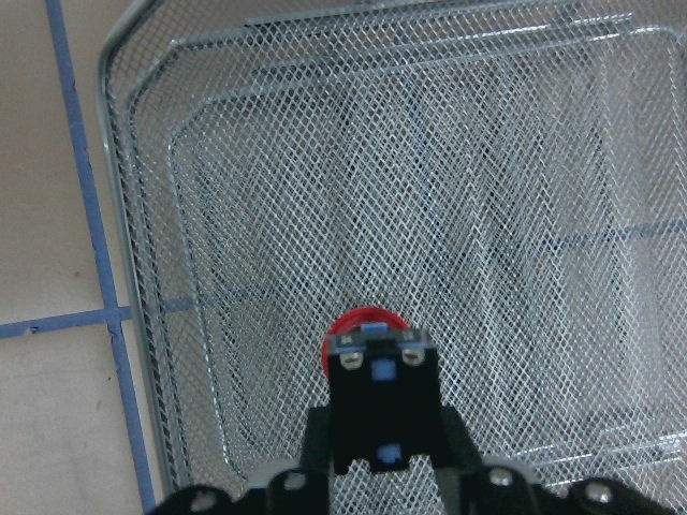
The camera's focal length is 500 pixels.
Comparing how far the button located at (377,376) and the spot at (561,113) are from the camera, the nearer is the button located at (377,376).
The real-world distance between the shelf located at (515,216) and the spot at (381,305) is approximately 106 mm.
Taking depth into account, the spot at (67,57) and the button located at (377,376) are 343 mm apart.
Checking the spot at (392,325) against the spot at (381,305), the farther from the camera turns out to be the spot at (381,305).
Looking through the camera, the spot at (298,490) is about 111 mm away.
The camera sees the shelf located at (515,216) at a depth of 329 mm.
From the viewpoint of this photo, the spot at (449,422) is 139 mm away.
The spot at (519,203) appears at a camera distance of 328 mm.
